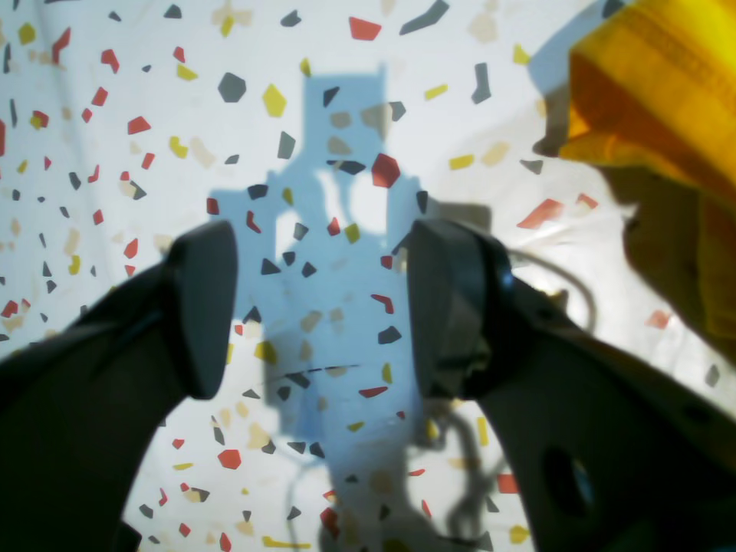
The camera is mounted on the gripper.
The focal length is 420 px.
Camera distance of the spot at (93, 198)? Report lengths in inches. -> 8.6 in
Camera distance of the spot at (507, 189)? Report lengths in inches. -> 6.7 in
Camera distance of the spot at (119, 240)? Report lengths in inches. -> 8.6 in
Camera distance of the spot at (310, 250)? Report lengths in inches. -> 7.6 in
Camera distance of the spot at (54, 289)? Report lengths in inches. -> 9.3 in
Camera distance of the spot at (496, 143)? Report lengths in inches. -> 6.6 in
